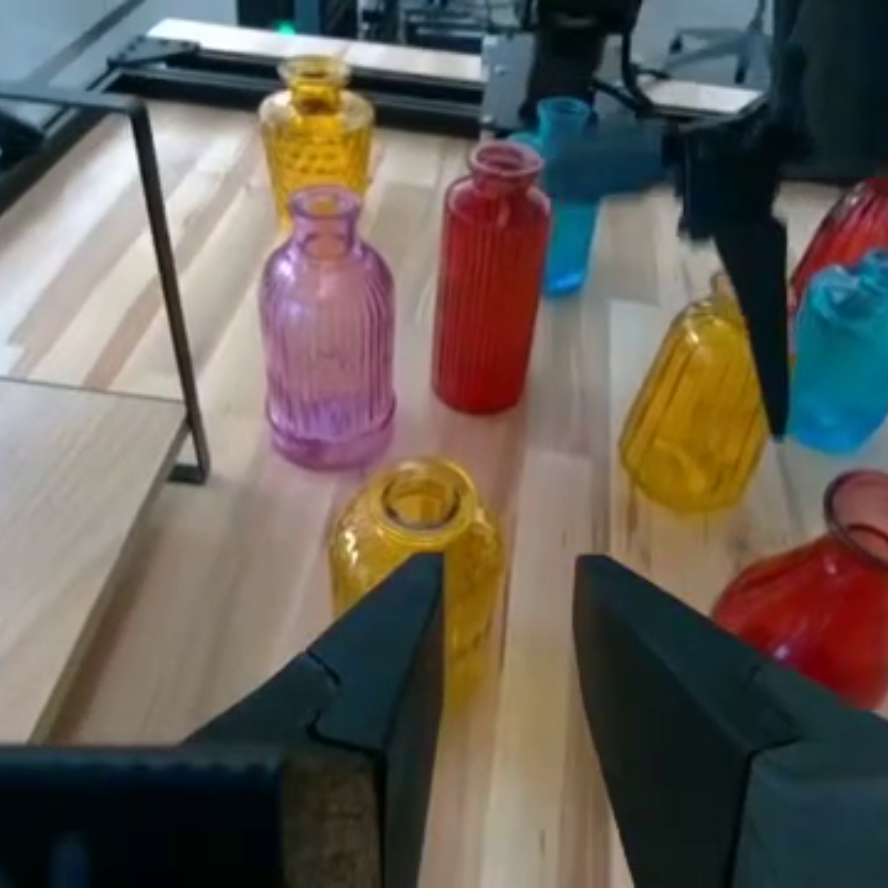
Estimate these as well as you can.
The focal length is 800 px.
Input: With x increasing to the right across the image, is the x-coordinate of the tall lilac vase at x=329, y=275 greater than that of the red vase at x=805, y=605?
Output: no
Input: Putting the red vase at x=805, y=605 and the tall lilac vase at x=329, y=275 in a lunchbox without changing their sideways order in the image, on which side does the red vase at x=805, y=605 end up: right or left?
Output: right
